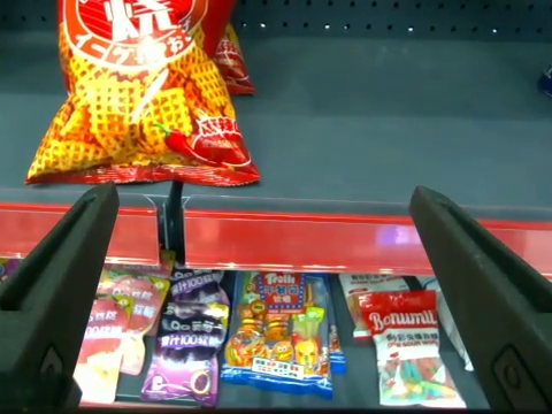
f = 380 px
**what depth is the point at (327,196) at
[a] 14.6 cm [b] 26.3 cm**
b

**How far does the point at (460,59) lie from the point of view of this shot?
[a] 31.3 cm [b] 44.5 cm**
b

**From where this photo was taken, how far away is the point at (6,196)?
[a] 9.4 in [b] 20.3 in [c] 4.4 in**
a

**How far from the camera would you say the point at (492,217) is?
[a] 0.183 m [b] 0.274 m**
b

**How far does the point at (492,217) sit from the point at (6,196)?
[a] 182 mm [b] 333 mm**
b

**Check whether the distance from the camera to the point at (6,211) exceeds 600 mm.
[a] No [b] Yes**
a

